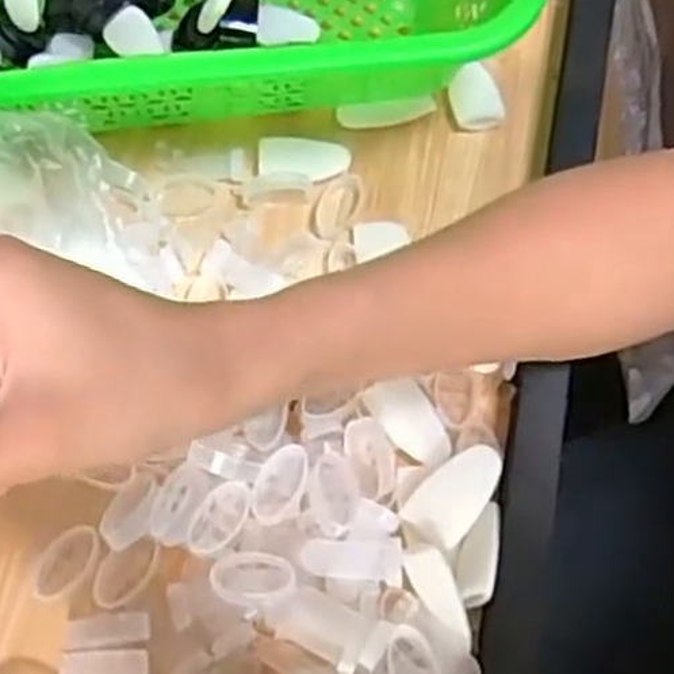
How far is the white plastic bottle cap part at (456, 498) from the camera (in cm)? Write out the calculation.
Edge pixels: (491, 447), (420, 536)
True size ≈ 4.5 cm
Apparent size = √((491 − 420)² + (536 − 447)²) = 114 px
Focal length ≈ 1000 px
Distance from the camera = focal length × true size ÷ apparent size = 1000 × 4.5 ÷ 114 = 39.5 cm
